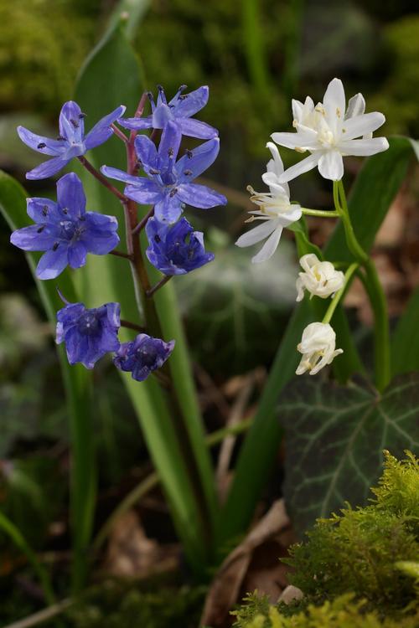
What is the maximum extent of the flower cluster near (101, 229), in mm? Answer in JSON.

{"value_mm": 54}

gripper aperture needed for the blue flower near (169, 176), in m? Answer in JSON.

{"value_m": 0.024}

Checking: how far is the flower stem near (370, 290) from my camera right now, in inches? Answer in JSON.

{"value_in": 9.9}

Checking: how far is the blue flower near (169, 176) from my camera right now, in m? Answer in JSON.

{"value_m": 0.206}

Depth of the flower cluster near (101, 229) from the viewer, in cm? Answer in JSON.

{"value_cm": 20.4}

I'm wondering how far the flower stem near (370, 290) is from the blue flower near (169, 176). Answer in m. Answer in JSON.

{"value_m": 0.067}

